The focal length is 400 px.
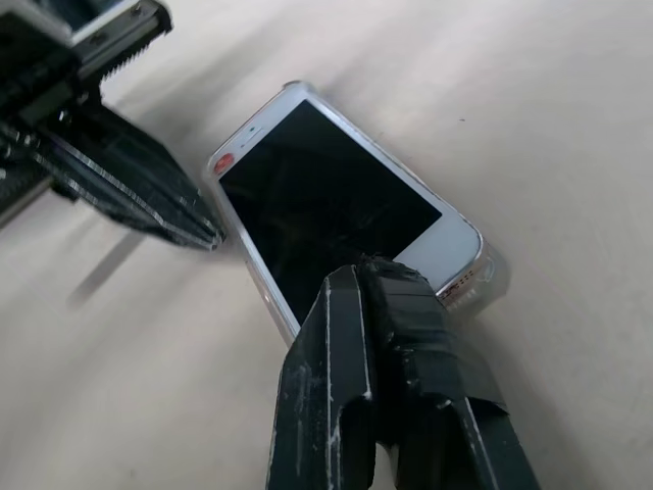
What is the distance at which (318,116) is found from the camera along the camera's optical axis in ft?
0.493

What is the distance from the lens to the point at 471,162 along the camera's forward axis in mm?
121

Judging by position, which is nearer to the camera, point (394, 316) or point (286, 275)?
point (394, 316)

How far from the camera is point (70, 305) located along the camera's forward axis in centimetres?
16.4

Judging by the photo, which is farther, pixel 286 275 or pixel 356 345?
pixel 286 275

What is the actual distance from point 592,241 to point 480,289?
0.094 feet

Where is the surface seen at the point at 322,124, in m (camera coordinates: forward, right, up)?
(0.147, 0.001, 0.044)

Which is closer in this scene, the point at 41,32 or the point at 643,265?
the point at 643,265

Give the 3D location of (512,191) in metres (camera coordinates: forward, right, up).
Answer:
(0.111, 0.053, 0.015)

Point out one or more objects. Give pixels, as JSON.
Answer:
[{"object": "clear plastic phone case", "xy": [489, 267]}]

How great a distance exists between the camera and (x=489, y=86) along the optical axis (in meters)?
0.134

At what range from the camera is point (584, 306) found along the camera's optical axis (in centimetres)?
9.0

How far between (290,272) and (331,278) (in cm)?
3.7

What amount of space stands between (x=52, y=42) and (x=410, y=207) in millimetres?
124

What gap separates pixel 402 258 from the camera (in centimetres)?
10.5

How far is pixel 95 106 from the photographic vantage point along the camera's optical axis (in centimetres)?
13.3

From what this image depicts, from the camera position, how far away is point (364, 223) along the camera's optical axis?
116 millimetres

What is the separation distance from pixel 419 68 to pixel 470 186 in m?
0.060
